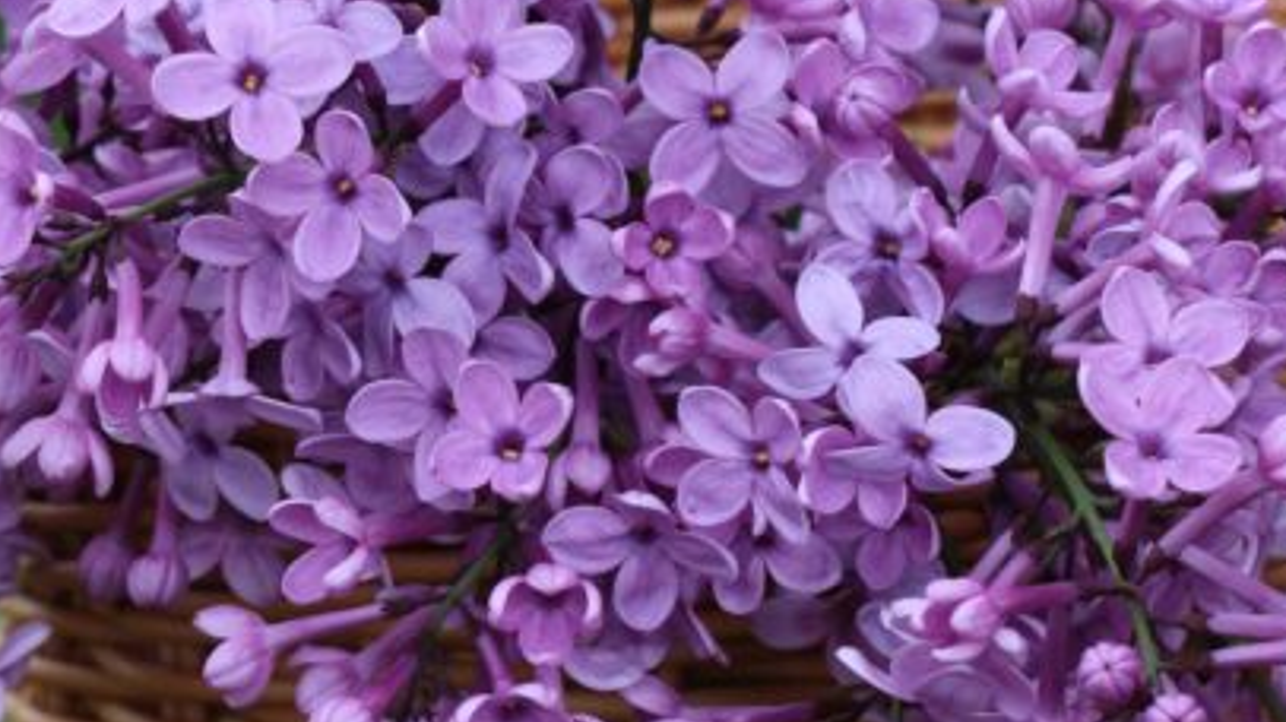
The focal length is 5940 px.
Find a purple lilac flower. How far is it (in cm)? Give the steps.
Position in the image: (254, 71)
Opposite edges: (156, 90), (346, 52)
Size in the image = sqrt((346 - 156)^2 + (90 - 52)^2) = 194 px
True size ≈ 1.9 cm
Distance from the camera = focal length * true size / size in the image = 5940 * 1.9 / 194 = 58.2 cm
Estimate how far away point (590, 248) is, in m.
0.585
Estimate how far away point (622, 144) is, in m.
0.594
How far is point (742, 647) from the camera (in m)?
0.607
